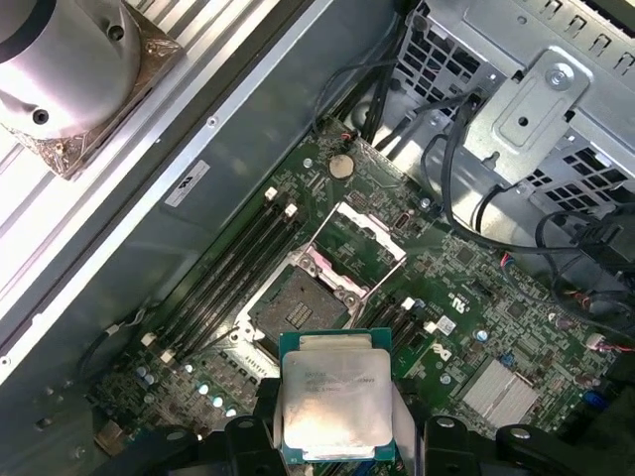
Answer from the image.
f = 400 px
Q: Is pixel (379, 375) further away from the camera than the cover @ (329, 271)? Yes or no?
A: no
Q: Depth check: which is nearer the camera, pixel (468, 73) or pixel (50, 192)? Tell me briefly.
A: Pretty sure it's pixel (468, 73).
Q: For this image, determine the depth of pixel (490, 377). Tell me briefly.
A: Its depth is about 11.7 inches.
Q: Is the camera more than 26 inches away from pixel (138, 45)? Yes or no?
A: no
